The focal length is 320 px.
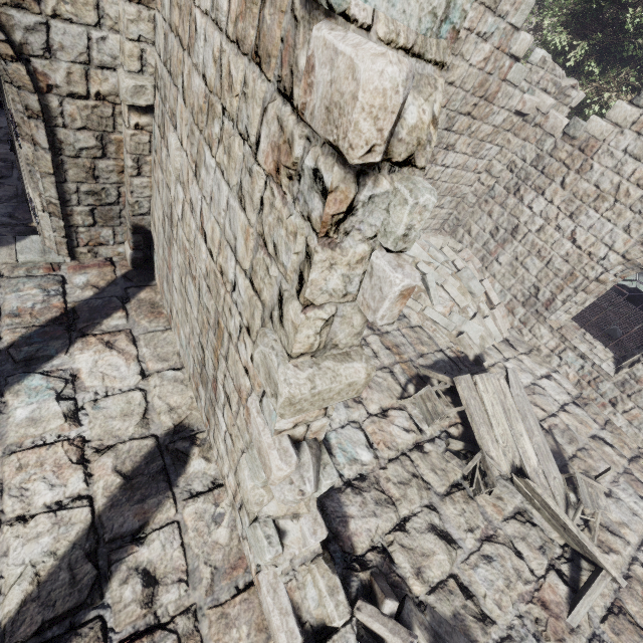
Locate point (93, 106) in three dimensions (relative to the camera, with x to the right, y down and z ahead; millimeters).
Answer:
(-3290, -3101, 4648)

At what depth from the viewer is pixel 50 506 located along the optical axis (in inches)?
144

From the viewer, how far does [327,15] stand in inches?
54.9

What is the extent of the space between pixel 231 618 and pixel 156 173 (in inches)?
236

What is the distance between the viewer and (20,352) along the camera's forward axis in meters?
4.67

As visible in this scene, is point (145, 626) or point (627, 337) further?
point (627, 337)

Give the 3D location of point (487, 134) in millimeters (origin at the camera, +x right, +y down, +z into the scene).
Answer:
(4574, -5154, 8844)

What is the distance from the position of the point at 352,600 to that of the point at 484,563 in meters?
2.26

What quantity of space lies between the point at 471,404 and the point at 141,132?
7265mm

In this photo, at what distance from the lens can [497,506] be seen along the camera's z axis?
5.61 m

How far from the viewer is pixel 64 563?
3.40 meters

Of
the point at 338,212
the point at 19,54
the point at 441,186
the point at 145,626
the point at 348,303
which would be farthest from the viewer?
the point at 441,186

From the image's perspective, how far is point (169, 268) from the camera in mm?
5039

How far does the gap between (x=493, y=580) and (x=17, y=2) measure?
381 inches

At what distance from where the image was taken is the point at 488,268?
10.5 meters

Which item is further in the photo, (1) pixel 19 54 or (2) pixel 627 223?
(2) pixel 627 223

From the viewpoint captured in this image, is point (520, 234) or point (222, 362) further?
point (520, 234)

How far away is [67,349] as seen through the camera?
194 inches

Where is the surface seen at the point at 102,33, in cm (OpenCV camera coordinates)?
(-283, -373, 417)

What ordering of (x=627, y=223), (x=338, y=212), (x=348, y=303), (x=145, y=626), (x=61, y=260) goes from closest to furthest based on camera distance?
(x=338, y=212), (x=348, y=303), (x=145, y=626), (x=61, y=260), (x=627, y=223)

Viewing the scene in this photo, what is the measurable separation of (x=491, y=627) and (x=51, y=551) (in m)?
5.50

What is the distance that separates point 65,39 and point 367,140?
17.1 feet

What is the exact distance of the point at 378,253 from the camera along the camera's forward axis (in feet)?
6.36
